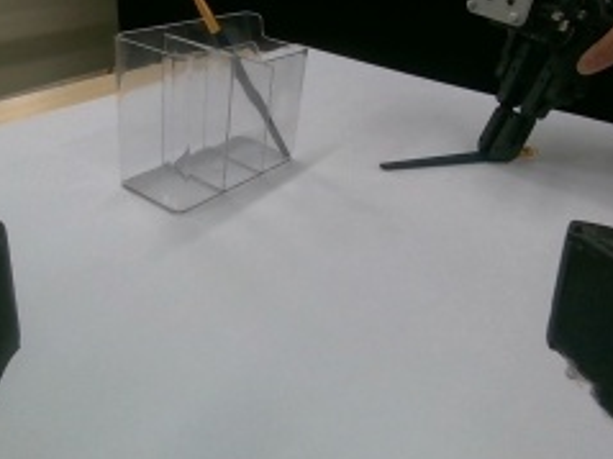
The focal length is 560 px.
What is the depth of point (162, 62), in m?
0.310
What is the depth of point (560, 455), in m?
0.214
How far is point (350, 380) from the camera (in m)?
0.241
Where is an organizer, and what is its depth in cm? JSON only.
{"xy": [209, 85], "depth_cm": 32.0}
